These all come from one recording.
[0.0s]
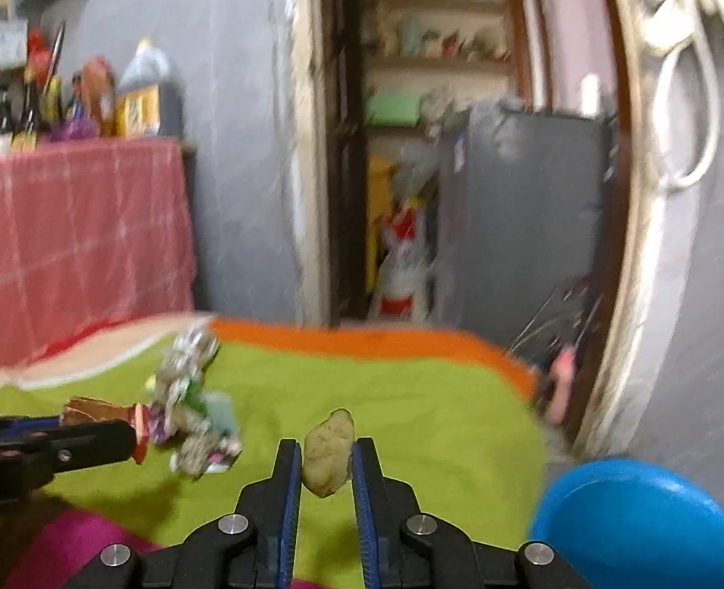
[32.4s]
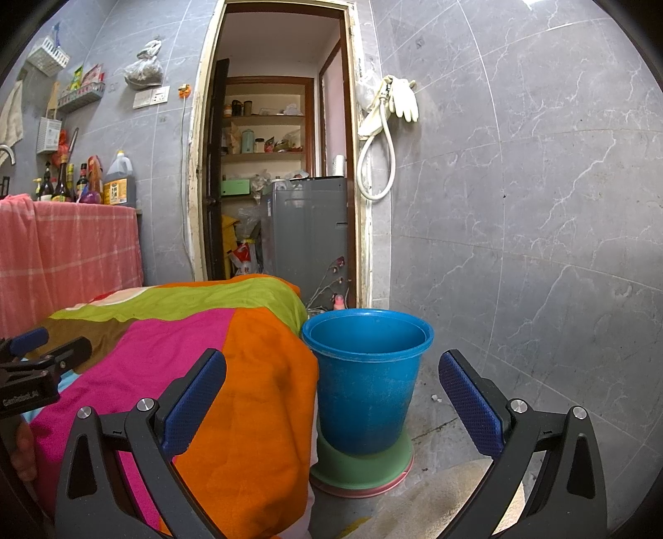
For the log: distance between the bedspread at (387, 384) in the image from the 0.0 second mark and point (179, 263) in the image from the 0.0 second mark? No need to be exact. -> 54 cm
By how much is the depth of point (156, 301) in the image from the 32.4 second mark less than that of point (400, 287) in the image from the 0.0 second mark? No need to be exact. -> 123 cm
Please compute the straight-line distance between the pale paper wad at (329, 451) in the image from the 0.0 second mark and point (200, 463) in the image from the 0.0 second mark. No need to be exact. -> 13 cm
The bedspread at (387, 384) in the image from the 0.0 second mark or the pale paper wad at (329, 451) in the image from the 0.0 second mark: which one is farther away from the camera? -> the bedspread
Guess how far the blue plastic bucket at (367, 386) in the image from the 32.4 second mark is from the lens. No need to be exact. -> 41 cm
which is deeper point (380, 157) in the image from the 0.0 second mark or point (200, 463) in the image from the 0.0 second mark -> point (380, 157) in the image from the 0.0 second mark
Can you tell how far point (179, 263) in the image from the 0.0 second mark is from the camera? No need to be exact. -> 67 cm
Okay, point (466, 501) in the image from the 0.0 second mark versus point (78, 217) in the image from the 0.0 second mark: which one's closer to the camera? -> point (466, 501) in the image from the 0.0 second mark
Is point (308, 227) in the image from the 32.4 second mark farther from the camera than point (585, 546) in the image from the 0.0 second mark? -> yes
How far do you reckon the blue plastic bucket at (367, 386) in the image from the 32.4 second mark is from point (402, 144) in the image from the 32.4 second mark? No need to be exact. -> 93 cm
